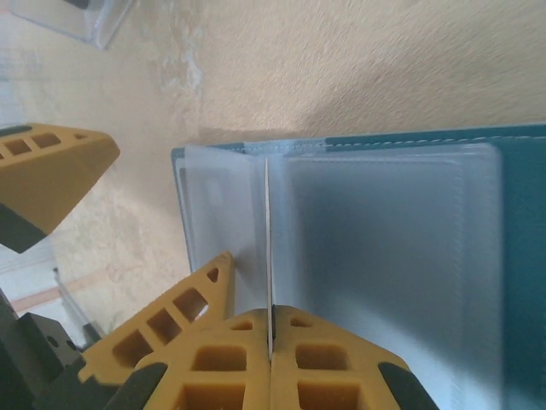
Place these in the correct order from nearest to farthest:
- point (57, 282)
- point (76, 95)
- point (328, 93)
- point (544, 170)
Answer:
point (544, 170) < point (328, 93) < point (76, 95) < point (57, 282)

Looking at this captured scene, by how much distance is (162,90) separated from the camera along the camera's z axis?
0.582ft

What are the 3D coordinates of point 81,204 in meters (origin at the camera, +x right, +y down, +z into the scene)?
(-0.207, 0.002, 0.364)

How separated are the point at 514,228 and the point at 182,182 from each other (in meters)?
0.148

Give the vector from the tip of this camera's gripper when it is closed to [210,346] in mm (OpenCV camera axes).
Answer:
(-14, -3, -22)

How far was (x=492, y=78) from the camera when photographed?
2.83 inches

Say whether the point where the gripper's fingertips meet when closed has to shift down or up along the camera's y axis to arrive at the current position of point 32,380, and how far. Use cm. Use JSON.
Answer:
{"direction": "down", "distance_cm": 2.9}

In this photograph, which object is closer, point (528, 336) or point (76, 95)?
point (528, 336)

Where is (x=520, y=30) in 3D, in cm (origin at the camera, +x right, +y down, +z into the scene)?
(5.0, -3.4, 6.7)

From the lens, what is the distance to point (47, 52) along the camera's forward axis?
1.058 ft

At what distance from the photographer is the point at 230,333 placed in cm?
7.5

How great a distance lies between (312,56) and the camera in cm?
10.4

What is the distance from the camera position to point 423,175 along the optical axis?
0.083m

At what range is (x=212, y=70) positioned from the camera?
5.57 inches

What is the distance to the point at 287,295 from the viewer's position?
5.31 inches

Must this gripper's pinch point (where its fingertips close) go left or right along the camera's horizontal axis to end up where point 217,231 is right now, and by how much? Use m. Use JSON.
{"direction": "left", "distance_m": 0.025}

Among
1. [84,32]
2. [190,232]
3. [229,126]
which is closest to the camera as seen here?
[229,126]

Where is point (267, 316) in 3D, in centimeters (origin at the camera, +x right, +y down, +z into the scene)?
(-0.1, 2.8, 8.4)

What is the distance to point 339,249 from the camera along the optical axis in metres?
0.109

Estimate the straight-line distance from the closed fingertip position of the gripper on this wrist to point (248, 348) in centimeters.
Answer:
2.4

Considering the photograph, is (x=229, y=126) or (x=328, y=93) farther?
(x=229, y=126)

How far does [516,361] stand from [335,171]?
0.212 feet

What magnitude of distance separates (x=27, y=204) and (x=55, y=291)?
62.8 centimetres

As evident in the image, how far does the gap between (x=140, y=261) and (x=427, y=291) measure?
0.762 feet

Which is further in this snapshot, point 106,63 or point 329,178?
point 106,63

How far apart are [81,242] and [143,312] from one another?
0.351 m
